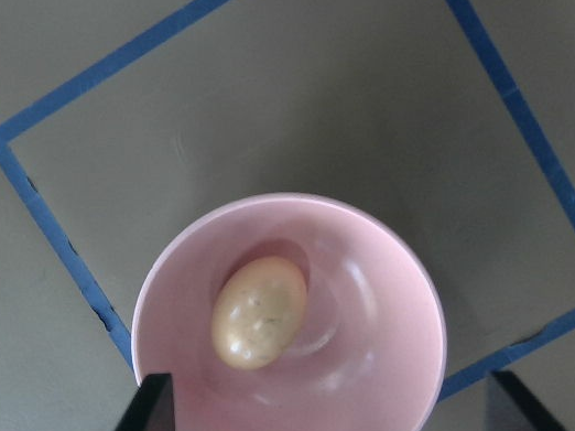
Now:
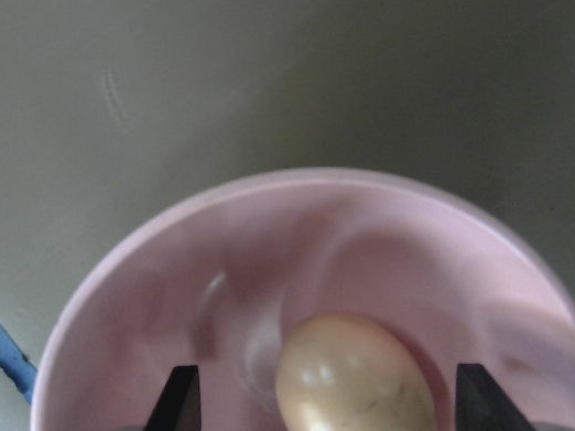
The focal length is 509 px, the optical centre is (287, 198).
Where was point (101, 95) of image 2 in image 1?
[172, 148]
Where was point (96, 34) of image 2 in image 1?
[172, 113]
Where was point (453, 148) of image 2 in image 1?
[383, 187]
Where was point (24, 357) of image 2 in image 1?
[112, 308]
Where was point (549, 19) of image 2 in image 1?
[441, 112]
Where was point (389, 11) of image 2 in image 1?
[344, 105]
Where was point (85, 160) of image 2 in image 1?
[160, 186]
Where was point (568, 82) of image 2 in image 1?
[454, 150]
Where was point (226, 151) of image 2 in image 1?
[244, 184]
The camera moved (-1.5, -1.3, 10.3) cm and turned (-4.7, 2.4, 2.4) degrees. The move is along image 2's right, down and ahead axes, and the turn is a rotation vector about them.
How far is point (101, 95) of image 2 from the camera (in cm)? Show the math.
In image 1: (172, 148)
Lens distortion: small
Corrected for the turn = (172, 148) rotated by (4.7, -2.4, -2.4) degrees = (145, 110)
Parallax in x = 145 - 101 = 44 px
Pixels from centre = 145 - 287 = -142 px
Depth = (focal length · move right - pixels from centre · move ahead) / parallax = (509 · (-1.5) - (-142) · 10.3) / 44 = (-763.5 - (-1462.6)) / 44 = 699.1 / 44 = 15.9 cm
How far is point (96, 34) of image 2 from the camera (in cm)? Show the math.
In image 1: (172, 113)
Lens distortion: small
Corrected for the turn = (172, 113) rotated by (4.7, -2.4, -2.4) degrees = (143, 74)
Parallax in x = 143 - 96 = 47 px
Pixels from centre = 143 - 287 = -144 px
Depth = (focal length · move right - pixels from centre · move ahead) / parallax = (509 · (-1.5) - (-144) · 10.3) / 47 = (-763.5 - (-1483.2)) / 47 = 719.7 / 47 = 15.3 cm
